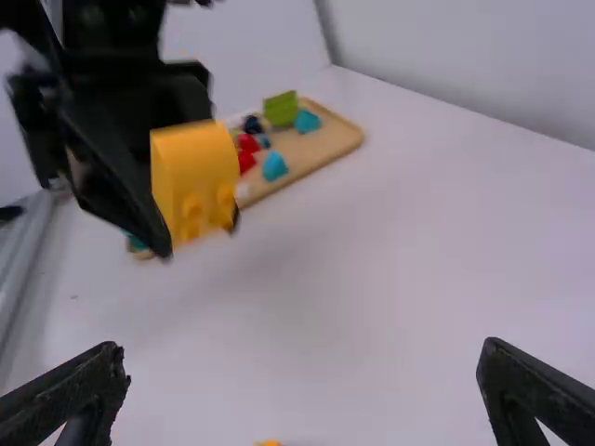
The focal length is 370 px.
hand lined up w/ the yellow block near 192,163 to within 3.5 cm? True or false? false
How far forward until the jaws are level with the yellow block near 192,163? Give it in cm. 7.0
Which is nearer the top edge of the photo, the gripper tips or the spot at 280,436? the gripper tips
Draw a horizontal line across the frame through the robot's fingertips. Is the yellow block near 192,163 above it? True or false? true
